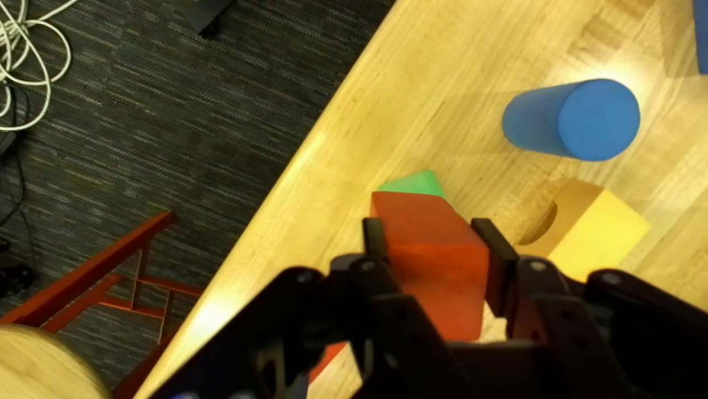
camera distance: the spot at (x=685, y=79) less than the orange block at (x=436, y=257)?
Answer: Nope.
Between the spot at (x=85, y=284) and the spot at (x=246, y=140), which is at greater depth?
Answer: The spot at (x=246, y=140).
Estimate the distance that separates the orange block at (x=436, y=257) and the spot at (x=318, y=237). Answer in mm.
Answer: About 153 millimetres.
